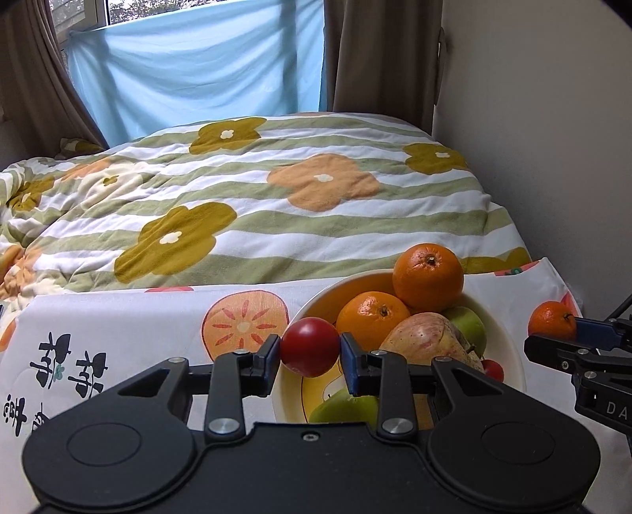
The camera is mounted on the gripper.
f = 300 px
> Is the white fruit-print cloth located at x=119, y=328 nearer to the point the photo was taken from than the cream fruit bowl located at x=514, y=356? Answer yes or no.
No
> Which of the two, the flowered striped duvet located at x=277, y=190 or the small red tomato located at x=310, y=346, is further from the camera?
The flowered striped duvet
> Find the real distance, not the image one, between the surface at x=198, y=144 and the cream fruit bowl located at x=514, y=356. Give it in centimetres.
Roughly 107.6cm
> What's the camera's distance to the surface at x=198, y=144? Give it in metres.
Roughly 0.934m
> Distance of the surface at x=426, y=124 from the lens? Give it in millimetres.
Roughly 1182mm
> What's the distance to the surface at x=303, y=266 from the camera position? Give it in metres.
Roughly 0.558m
